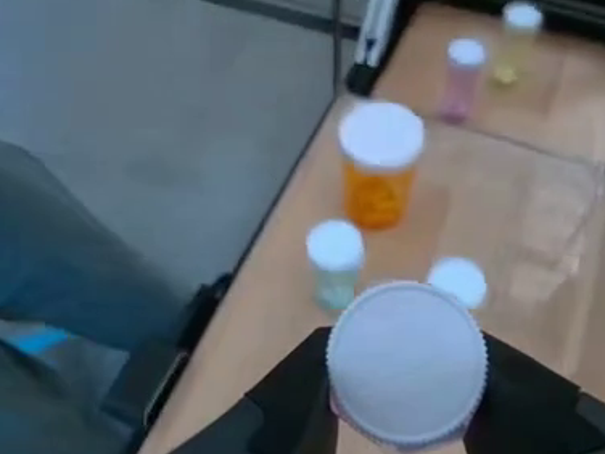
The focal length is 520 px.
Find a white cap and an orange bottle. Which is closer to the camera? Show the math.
White cap: at (406, 364), depth ~ 8.3 cm
Orange bottle: at (382, 165), depth ~ 26.7 cm
Compare the depths: 8.3 < 26.7
Answer: white cap
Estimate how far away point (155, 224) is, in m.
1.270
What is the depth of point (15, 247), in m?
0.596
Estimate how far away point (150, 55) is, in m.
1.574
